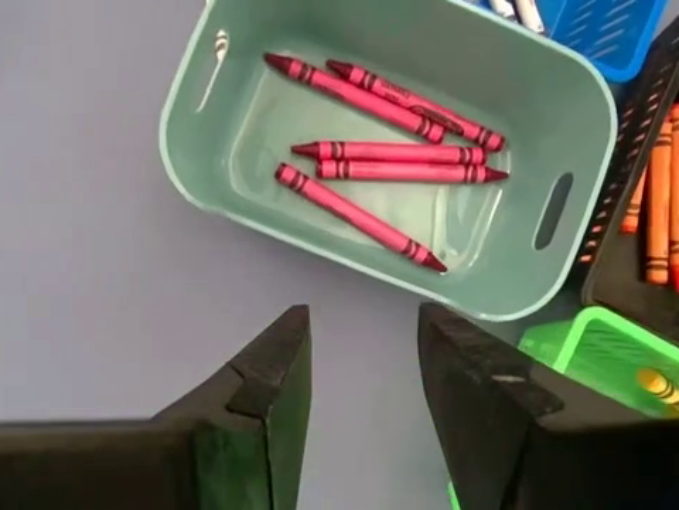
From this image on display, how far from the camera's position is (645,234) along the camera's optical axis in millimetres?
235

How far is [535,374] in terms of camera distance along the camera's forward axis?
7.2cm

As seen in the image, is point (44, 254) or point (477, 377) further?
point (44, 254)

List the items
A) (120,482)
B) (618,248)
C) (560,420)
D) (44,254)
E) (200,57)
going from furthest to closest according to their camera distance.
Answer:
1. (618,248)
2. (44,254)
3. (200,57)
4. (560,420)
5. (120,482)

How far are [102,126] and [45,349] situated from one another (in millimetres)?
107

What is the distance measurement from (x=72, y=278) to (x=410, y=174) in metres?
0.164

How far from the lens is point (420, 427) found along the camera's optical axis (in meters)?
0.225

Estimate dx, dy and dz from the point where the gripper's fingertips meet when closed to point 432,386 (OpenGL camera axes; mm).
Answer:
(13, -8, 15)

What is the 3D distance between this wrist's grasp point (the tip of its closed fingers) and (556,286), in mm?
93

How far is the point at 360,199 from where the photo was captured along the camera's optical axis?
22.0 centimetres

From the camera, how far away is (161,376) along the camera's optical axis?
0.213 meters

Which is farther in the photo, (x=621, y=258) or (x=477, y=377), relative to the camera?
(x=621, y=258)

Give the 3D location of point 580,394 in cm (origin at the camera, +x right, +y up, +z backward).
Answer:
(3.4, -2.0, -6.6)

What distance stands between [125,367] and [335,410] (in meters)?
0.101

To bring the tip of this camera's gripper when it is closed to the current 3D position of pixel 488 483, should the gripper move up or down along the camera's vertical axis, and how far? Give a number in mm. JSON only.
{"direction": "down", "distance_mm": 17}

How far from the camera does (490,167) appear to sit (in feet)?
0.733

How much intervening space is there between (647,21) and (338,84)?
122 mm

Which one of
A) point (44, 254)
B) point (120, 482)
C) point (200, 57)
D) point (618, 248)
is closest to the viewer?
point (120, 482)

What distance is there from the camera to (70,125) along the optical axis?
0.691 feet

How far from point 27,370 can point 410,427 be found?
182mm

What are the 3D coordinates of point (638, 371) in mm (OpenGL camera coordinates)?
(128, -50, -202)

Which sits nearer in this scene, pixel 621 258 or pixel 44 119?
pixel 44 119

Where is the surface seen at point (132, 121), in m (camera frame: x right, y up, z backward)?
(-0.098, 0.063, -0.213)

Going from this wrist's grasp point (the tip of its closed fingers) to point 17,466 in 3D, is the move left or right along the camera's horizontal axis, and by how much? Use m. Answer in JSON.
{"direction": "left", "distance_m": 0.031}

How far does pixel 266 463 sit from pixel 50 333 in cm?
19.4

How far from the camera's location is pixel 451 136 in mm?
226

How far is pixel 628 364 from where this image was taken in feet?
0.672
